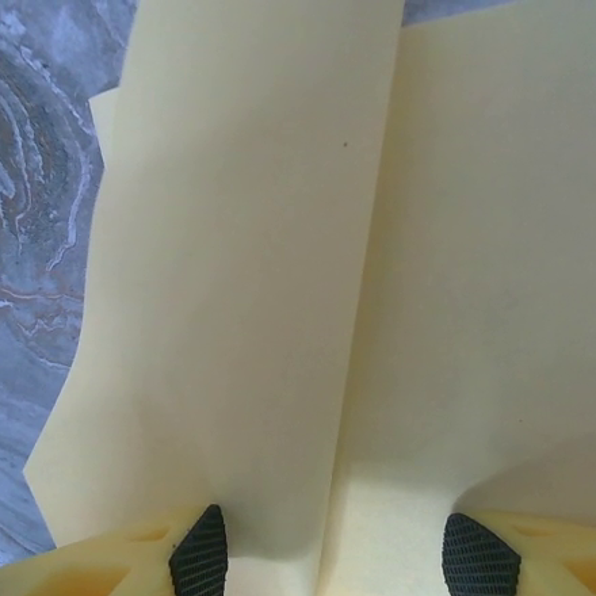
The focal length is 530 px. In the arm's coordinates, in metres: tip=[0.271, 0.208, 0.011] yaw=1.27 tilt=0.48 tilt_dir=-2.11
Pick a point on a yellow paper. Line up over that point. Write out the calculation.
Yellow paper: pixel (201, 398)
Where the gripper would land: (360, 505)
Gap right in the image ≈ -0.030 m
Gap up in the image ≈ 0.019 m
Image right, in the arm's axes = (cos(yaw), sin(yaw)) = (cos(1.27), sin(1.27)) = (0.296, 0.955)
Image up, in the arm's axes = (-sin(yaw), cos(yaw)) = (-0.955, 0.296)
Move = gap right * image right + gap up * image up = -0.030 * (0.296, 0.955) + 0.019 * (-0.955, 0.296) = (-0.027, -0.023) m
Goal = tip + move = (0.271, 0.208) + (-0.027, -0.023) = (0.244, 0.185) m
Distance to move = sqrt((-0.027)^2 + (-0.023)^2) = 0.035 m
Lined up before the move (within 0.02 m)? 0.035 >= 0.02, so no
